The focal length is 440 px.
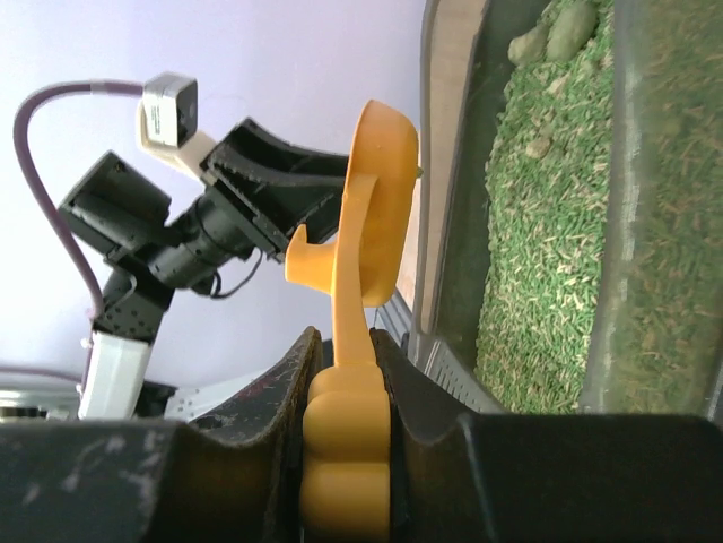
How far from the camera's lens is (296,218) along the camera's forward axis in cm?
33.7

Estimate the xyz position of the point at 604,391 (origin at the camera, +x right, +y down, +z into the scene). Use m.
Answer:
(0.081, 0.039, 0.145)

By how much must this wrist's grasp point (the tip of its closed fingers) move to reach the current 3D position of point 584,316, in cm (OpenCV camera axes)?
(12.8, 0.3, 9.6)

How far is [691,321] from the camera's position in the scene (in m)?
0.13

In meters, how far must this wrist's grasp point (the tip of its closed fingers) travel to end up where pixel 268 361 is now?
0.78

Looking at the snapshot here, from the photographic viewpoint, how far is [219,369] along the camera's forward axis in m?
0.88

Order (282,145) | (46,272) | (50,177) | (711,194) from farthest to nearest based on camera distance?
(46,272)
(50,177)
(282,145)
(711,194)

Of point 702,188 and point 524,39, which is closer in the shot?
point 702,188

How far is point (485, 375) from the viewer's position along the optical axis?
35.5 cm

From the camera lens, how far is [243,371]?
2.896ft

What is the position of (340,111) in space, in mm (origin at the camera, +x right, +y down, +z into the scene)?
(-35, -273, 737)

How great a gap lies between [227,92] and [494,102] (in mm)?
500

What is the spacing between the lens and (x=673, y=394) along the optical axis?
0.14 metres

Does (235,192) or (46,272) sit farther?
(46,272)

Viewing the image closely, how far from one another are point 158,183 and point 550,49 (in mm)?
624

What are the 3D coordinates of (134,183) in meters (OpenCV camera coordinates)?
(-0.180, -0.073, 0.349)

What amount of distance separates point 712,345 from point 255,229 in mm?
282

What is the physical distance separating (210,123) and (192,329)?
1.240 ft

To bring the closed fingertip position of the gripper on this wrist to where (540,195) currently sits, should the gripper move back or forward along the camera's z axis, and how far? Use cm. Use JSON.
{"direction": "forward", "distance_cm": 13.4}

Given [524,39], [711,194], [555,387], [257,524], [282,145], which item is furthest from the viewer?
[282,145]

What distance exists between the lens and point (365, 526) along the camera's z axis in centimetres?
7.6

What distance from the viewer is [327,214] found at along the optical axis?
0.34 meters

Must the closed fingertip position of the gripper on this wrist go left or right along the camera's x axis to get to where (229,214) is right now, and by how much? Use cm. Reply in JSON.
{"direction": "left", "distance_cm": 9.5}

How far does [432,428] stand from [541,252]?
23.4cm

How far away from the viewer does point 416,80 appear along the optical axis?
73.6 centimetres

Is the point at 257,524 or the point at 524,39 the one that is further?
the point at 524,39

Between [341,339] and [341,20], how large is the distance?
0.71 metres
